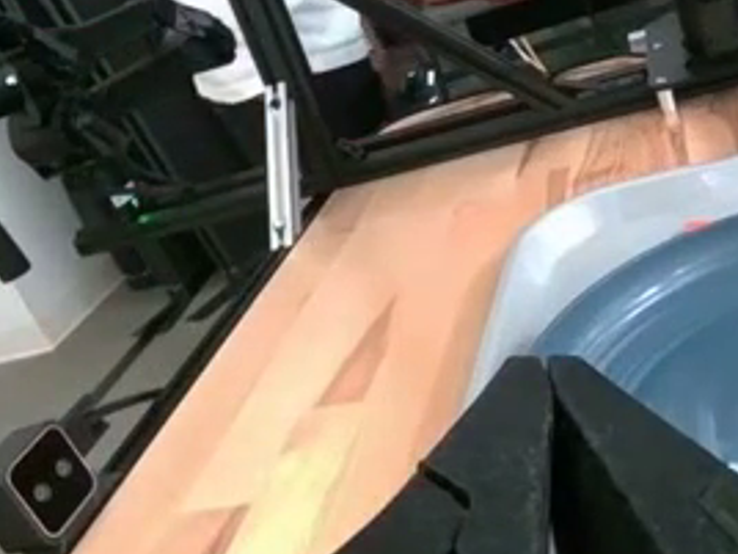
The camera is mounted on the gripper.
The estimated depth of the surface at x=654, y=205 from the camera is 52 cm.
In camera coordinates, the surface at x=221, y=376 has a depth of 57 cm.
How much farther the surface at x=50, y=362 is than the surface at x=676, y=92 from the camera: 262 cm.
Along the camera's viewing axis, the surface at x=618, y=6 is 105 cm out.
